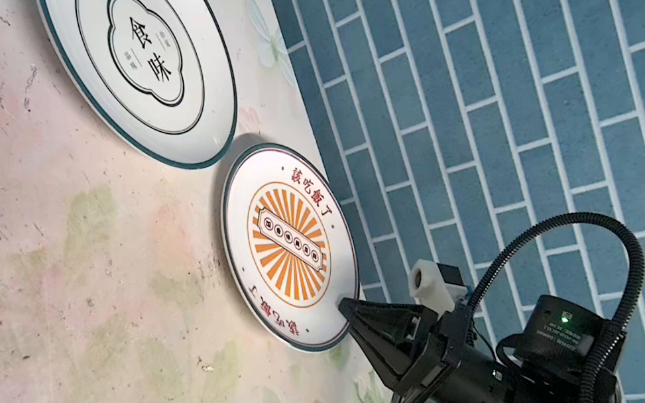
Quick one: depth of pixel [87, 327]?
22.0 cm
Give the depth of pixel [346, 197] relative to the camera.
66.4 cm
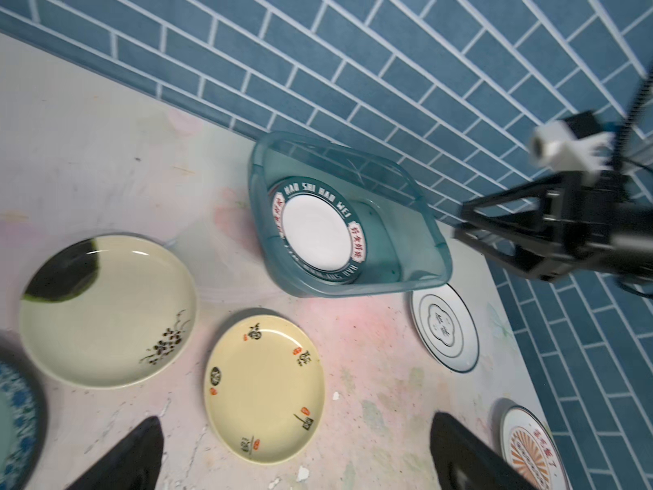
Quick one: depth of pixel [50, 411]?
20.2 cm
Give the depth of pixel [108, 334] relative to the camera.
24.8 cm
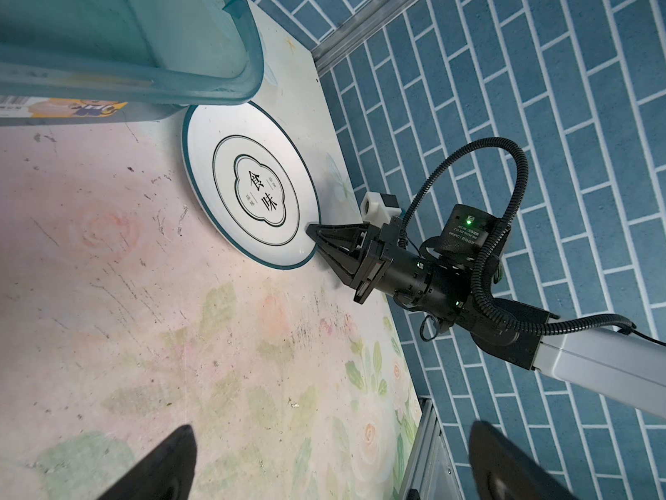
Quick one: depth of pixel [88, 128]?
19.0 cm
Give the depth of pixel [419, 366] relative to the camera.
61.7 cm
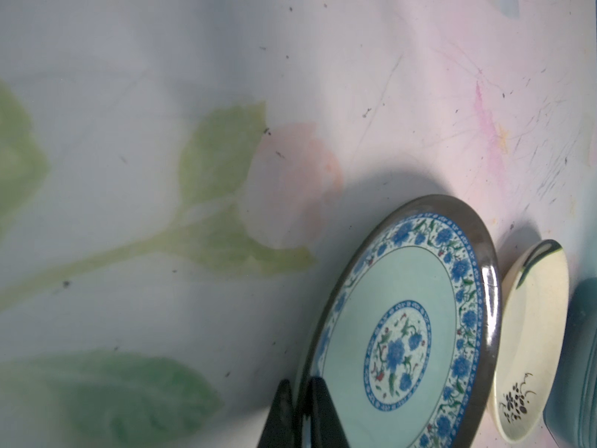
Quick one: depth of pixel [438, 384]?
14.8 cm
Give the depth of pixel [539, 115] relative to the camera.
21.6 cm
